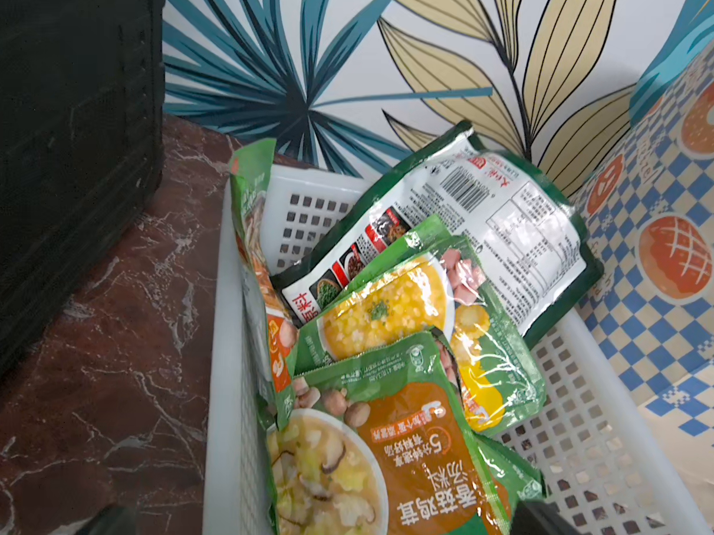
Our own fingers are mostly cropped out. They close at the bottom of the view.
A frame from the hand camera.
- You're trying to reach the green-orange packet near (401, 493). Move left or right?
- right
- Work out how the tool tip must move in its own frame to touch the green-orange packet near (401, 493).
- 45 millimetres right / 108 millimetres down / 90 millimetres forward
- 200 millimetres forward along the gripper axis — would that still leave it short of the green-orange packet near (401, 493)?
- no
